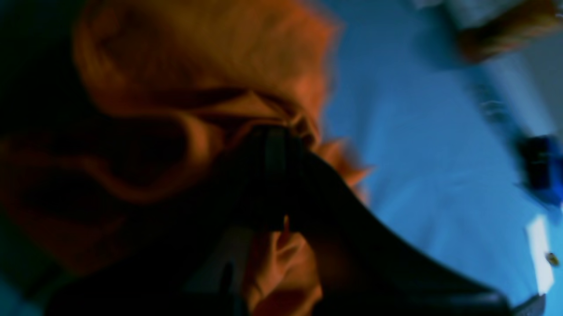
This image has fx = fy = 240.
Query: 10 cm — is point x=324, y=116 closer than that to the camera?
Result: Nope
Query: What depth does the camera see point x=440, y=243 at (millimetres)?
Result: Looks like 268 mm.
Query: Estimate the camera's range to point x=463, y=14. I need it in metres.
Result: Depth: 0.390 m.
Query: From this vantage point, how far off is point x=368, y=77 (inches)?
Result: Depth: 10.5 in.
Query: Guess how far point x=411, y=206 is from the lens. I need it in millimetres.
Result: 260 mm or so.
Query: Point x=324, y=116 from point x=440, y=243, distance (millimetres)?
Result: roughly 196 mm
